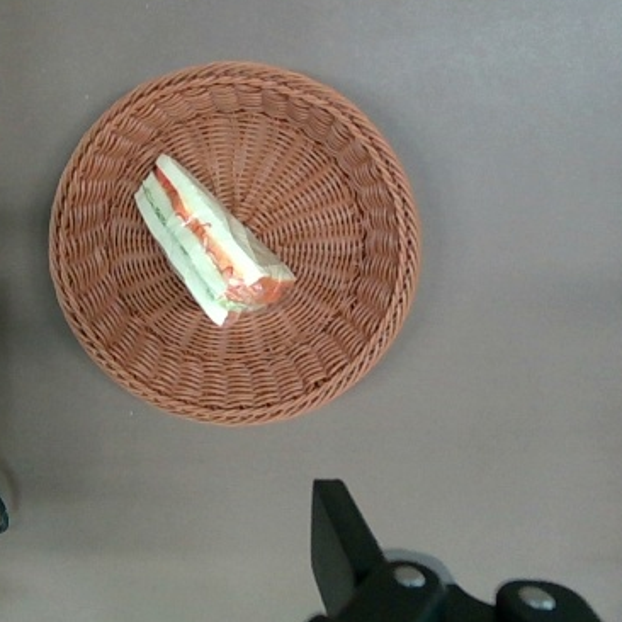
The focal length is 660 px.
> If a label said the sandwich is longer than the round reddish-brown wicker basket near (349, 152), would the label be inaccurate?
yes
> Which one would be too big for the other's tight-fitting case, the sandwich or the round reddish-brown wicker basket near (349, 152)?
the round reddish-brown wicker basket
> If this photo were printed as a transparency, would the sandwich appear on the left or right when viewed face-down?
right
